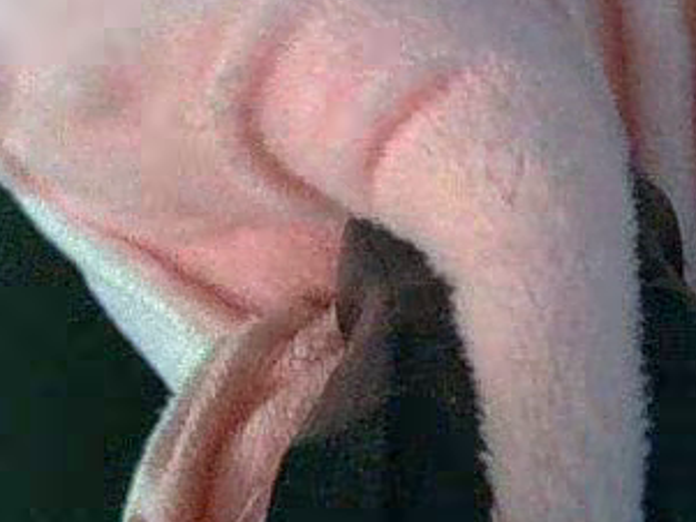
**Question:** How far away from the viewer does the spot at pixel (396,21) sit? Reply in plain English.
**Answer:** Depth: 7.3cm.

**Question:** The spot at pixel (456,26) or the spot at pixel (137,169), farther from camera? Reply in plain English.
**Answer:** The spot at pixel (137,169) is more distant.

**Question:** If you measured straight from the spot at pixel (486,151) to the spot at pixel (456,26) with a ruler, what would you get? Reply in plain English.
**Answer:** Approximately 1.2cm.

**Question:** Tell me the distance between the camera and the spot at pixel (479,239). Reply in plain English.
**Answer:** The camera is 6.4cm from the spot at pixel (479,239).

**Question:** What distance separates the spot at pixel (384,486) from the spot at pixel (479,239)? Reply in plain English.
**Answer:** roughly 1.7cm

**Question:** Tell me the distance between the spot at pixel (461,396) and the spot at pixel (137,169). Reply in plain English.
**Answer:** It comes to 5.2cm.

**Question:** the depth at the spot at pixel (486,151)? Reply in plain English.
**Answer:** 6.4cm from the camera.

